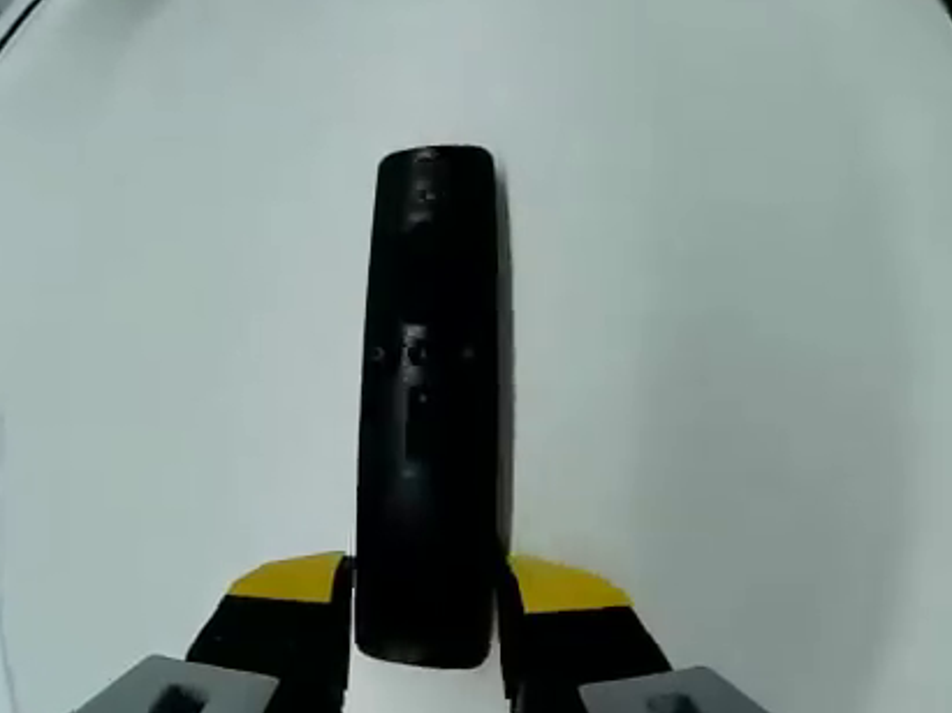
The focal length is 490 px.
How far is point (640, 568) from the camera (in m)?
0.114
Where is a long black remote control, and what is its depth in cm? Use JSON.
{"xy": [431, 561], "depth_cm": 10.3}
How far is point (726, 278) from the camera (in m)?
0.131
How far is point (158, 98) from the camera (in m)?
0.214
